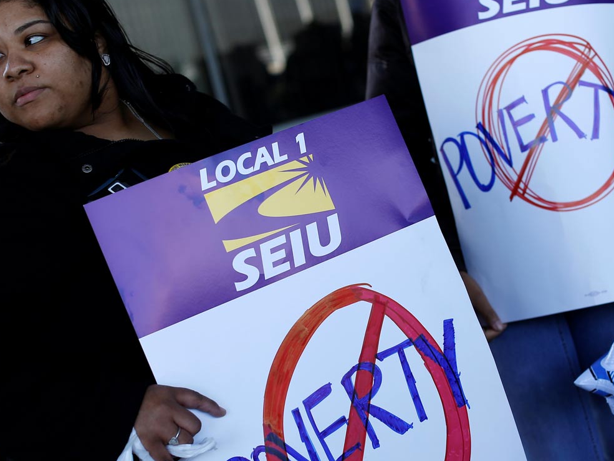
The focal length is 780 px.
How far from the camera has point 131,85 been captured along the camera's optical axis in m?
1.21

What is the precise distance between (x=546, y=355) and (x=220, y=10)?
222 centimetres

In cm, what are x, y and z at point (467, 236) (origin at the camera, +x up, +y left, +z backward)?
(-1, -26, -125)

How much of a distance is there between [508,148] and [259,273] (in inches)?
18.7

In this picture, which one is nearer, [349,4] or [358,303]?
[358,303]

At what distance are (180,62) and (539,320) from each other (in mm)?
2172

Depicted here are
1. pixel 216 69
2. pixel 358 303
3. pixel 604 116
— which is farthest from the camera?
pixel 216 69

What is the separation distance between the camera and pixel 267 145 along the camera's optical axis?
3.23ft

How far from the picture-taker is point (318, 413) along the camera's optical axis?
0.92 m

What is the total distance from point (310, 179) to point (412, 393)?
293 millimetres

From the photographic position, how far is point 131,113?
1220 mm

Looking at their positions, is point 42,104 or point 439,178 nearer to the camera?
point 42,104

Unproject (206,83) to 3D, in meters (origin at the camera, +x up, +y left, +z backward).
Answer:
(0.57, 0.39, -3.09)

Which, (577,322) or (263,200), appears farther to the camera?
(577,322)

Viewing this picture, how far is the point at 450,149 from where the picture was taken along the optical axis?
123 cm

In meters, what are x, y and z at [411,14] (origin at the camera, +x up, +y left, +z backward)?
(0.35, -0.17, -1.25)

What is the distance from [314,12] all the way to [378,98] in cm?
218

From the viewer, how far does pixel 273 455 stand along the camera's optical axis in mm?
904

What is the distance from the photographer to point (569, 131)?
1168 millimetres

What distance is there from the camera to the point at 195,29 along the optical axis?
121 inches

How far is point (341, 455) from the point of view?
3.02ft

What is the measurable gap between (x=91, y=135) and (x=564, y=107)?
69cm

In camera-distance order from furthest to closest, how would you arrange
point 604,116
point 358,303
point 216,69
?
point 216,69 → point 604,116 → point 358,303
